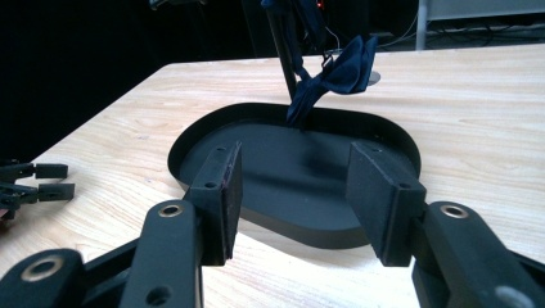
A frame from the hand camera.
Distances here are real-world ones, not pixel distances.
<question>From the point at [346, 25], how far is the point at [503, 22]? A rough figure will do. Don't use digits.</question>
<answer>Eight hundred sixty-four millimetres</answer>
<question>Give me the difference in range between the point at [288, 71] and the point at [339, 214], the first being farther. A rough figure will do. Don't use digits.</question>
<answer>Forty-seven millimetres</answer>
<question>Report the depth value at the point at [34, 87]. A rough figure will do. Don't use digits.</question>
<answer>Nine hundred thirteen millimetres</answer>
<question>Compute the depth of the point at [503, 22] in camera coordinates. A rough figure will do. Don't use digits.</question>
<answer>One thousand five hundred seventy-three millimetres</answer>
<question>Can you tell me whether the point at [346, 25] or the point at [408, 149] is closer to the camera?</question>
<answer>The point at [408, 149]</answer>
<question>The point at [343, 227] is how far from the camera? A rough figure will do. Don't use digits.</question>
<answer>Two hundred forty-two millimetres</answer>
